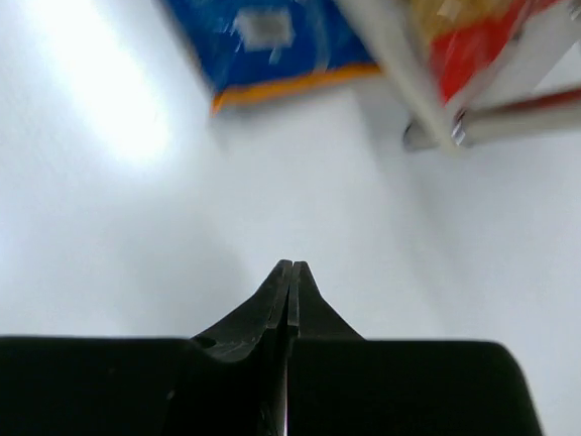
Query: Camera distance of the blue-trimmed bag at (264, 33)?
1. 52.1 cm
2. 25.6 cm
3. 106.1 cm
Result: 2
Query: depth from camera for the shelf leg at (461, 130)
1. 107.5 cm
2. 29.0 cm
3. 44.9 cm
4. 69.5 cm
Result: 2
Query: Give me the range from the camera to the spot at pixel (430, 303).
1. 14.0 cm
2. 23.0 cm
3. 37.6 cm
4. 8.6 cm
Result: 3
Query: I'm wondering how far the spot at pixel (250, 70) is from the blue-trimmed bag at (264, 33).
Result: 2.6 cm
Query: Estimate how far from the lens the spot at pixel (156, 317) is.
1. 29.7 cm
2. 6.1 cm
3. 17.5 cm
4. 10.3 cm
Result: 1
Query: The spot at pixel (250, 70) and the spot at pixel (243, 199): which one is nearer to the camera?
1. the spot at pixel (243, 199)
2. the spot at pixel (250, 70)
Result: 2
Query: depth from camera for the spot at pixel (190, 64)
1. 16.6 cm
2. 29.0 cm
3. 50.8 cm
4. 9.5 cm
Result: 2
